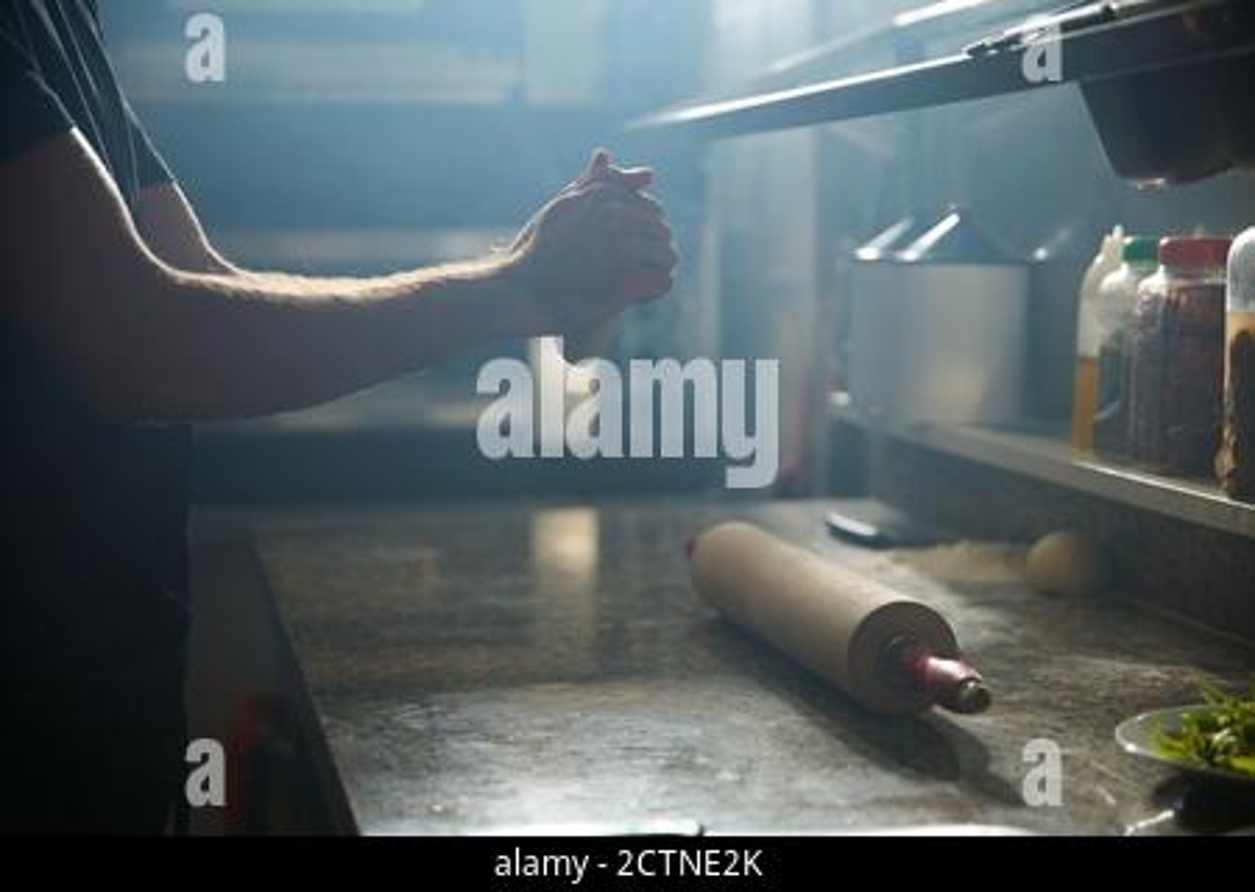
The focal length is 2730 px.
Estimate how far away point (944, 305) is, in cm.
271.7
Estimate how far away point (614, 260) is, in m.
2.096
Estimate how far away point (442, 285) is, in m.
2.031
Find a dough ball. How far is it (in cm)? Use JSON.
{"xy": [1066, 564], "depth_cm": 246.0}
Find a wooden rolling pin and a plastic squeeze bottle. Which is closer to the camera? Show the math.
Wooden rolling pin: pixel (835, 623), depth ≈ 210.1 cm
Plastic squeeze bottle: pixel (1091, 341), depth ≈ 248.8 cm
Compare the depths: 210.1 < 248.8
Closer to the camera: wooden rolling pin
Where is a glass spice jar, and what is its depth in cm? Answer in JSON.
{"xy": [1181, 358], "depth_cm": 228.9}
